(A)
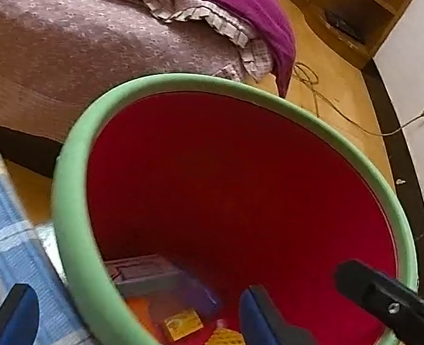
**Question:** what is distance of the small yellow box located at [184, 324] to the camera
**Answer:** From the viewpoint of this photo, the small yellow box located at [184, 324] is 0.40 m away.

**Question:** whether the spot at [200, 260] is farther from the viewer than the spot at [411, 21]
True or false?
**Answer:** False

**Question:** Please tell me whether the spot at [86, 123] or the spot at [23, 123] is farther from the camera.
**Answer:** Of the spot at [86, 123] and the spot at [23, 123], the one farther from the camera is the spot at [23, 123].

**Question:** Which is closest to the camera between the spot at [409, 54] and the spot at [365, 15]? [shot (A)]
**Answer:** Of the spot at [409, 54] and the spot at [365, 15], nearest the camera position is the spot at [409, 54].

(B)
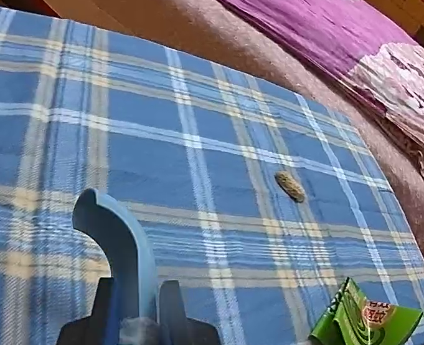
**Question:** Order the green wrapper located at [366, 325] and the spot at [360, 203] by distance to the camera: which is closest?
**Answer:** Between the green wrapper located at [366, 325] and the spot at [360, 203], the one more in the foreground is the green wrapper located at [366, 325].

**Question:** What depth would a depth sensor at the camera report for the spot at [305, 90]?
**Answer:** The spot at [305, 90] lies at roughly 0.75 m from the camera.

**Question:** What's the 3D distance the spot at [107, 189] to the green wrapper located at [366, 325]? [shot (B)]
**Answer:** The direct distance between the spot at [107, 189] and the green wrapper located at [366, 325] works out to 0.19 m.

